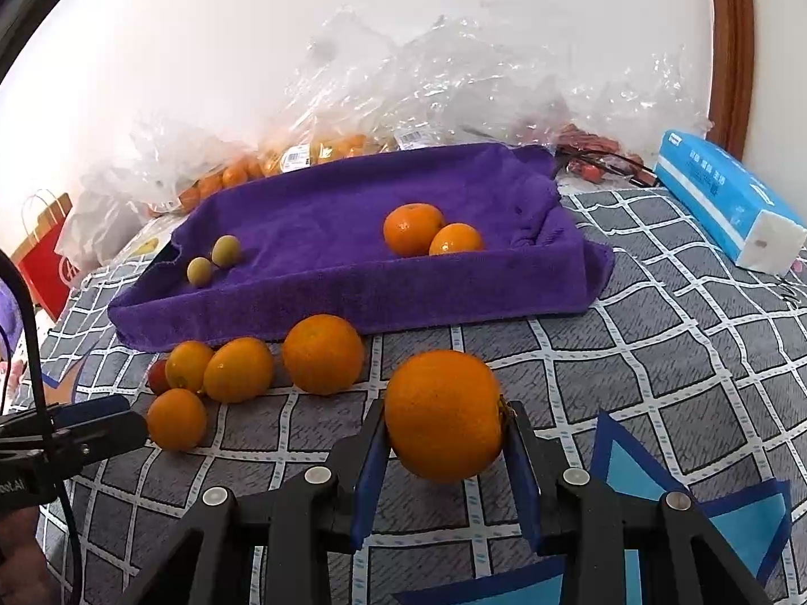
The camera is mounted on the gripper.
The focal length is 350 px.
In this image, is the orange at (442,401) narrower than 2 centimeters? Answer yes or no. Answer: no
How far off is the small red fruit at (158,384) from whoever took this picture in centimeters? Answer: around 15.2 centimeters
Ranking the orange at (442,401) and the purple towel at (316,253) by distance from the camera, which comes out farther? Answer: the purple towel
